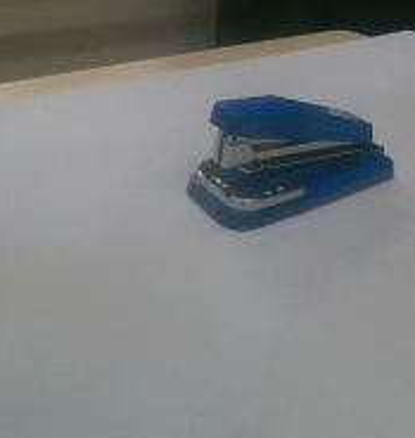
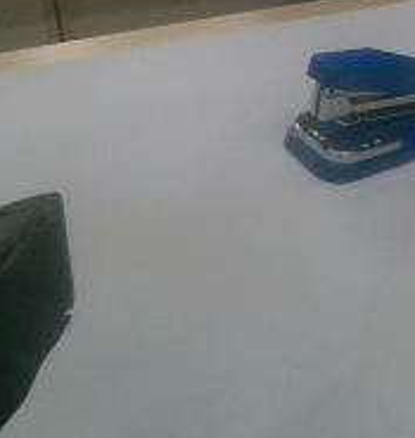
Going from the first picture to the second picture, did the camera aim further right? no
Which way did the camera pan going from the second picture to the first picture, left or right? right
